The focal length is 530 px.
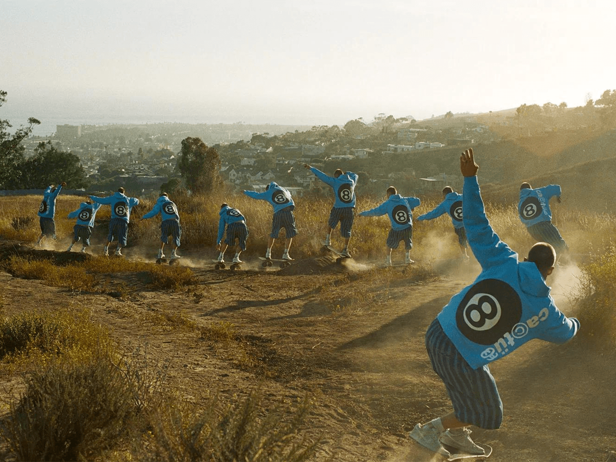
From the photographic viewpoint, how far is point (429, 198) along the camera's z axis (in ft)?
76.4

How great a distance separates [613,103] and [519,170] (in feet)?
83.5

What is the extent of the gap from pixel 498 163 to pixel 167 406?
68.2 meters

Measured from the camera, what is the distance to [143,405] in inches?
169

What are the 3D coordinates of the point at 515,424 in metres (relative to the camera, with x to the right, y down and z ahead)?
(1.94, 1.81, 4.96)

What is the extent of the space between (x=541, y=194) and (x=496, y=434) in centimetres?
662

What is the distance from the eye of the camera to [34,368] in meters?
5.60

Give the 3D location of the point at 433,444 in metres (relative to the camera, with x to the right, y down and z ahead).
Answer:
(1.02, 1.73, 4.31)

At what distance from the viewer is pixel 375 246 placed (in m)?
15.5

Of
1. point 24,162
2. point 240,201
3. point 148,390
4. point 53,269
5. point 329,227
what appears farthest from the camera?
point 24,162

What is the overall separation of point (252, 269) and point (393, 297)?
525 centimetres

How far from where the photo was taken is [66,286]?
35.5 feet

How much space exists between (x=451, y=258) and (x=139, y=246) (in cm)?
1047

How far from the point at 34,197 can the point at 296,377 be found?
33.6 meters

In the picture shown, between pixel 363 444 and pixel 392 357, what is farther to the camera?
pixel 392 357

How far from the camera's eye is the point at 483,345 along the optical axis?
3.73m

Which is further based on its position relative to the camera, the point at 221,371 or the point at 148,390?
the point at 221,371

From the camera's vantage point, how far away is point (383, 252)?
15.3 metres

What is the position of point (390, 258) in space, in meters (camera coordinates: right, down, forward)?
(2.06, 0.70, 13.33)

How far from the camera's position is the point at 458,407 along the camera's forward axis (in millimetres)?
3914

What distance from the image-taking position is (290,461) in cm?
310

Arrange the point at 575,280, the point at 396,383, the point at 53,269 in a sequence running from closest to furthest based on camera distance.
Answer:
the point at 396,383, the point at 575,280, the point at 53,269

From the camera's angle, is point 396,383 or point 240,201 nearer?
point 396,383
